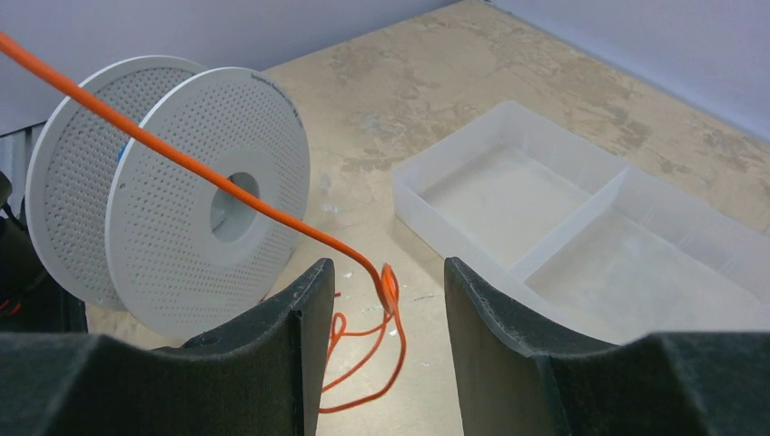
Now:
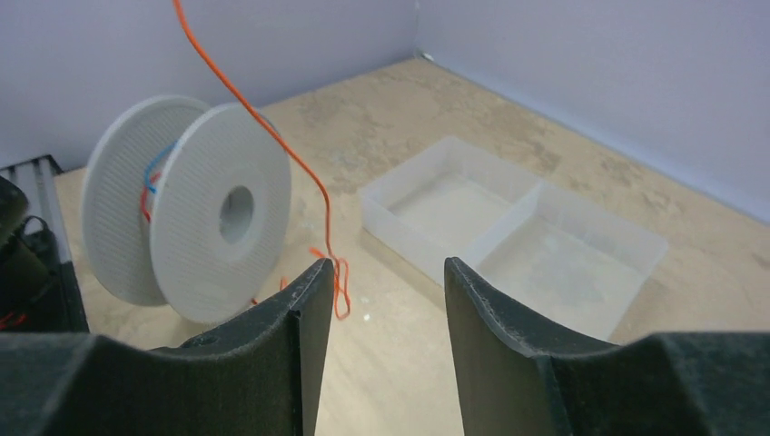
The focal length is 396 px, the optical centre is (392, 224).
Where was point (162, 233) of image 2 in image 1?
[120, 245]
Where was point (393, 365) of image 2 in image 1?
[421, 399]
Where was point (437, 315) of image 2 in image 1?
hidden
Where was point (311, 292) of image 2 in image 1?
on the gripper
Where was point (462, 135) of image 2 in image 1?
[523, 98]
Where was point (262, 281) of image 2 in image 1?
[274, 277]
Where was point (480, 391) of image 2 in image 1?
on the gripper
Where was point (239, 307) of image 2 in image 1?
[243, 311]
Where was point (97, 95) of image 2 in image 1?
[108, 48]
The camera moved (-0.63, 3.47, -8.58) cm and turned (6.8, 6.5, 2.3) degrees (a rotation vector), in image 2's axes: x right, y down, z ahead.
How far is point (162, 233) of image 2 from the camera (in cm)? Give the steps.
Same point in image 1: (120, 245)
Lens distortion: small
Without the rotation = (120, 245) rotated by (-6.8, -6.5, -2.3) degrees = (45, 310)
Shift in x = 45 - 162 = -117 px
Pixels from centre = 45 - 392 = -347 px
Depth = (focal length * move right - pixels from centre * move ahead) / shift = (396 * (-0.63) - (-347) * (-8.58)) / (-117) = (-249.48 - 2977.26) / (-117) = -3226.74 / (-117) = 27.6 cm
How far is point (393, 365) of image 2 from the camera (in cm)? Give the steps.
Same point in image 1: (421, 399)
Lens distortion: small
Without the rotation = (421, 399) rotated by (-6.8, -6.5, -2.3) degrees = (385, 457)
Shift in y = 457 - 365 = 92 px
Pixels from centre = 457 - 224 = 233 px
Depth = (focal length * move down - pixels from centre * move ahead) / shift = (396 * 3.47 - 233 * (-8.58)) / 92 = (1374.12 - (-1999.14)) / 92 = 3373.26 / 92 = 36.7 cm
